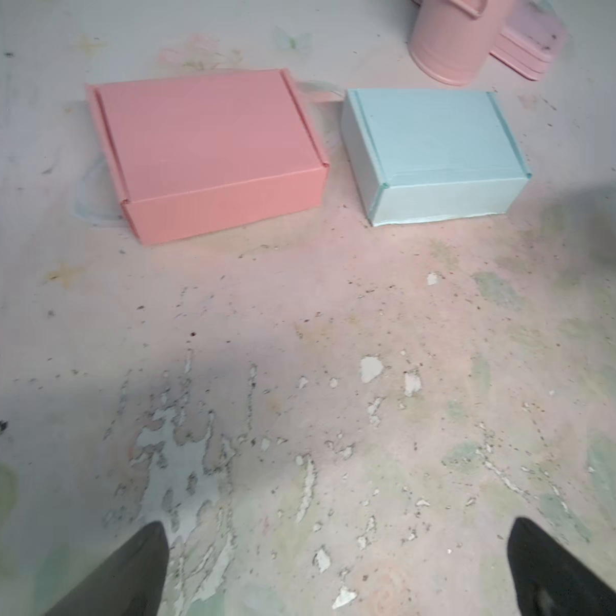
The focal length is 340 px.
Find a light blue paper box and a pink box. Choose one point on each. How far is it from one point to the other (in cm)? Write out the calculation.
Light blue paper box: pixel (438, 163), depth ≈ 30.1 cm
Pink box: pixel (212, 148), depth ≈ 25.7 cm
Difference across the image ≈ 18.2 cm
Depth difference = 30.1 - 25.7 = 4.4 cm
Distance = √(difference across the image² + depth difference²) = √(18.2² + 4.4²) = 18.7 cm
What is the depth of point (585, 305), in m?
0.339
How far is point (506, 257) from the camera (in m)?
0.338
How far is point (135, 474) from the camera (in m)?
0.218
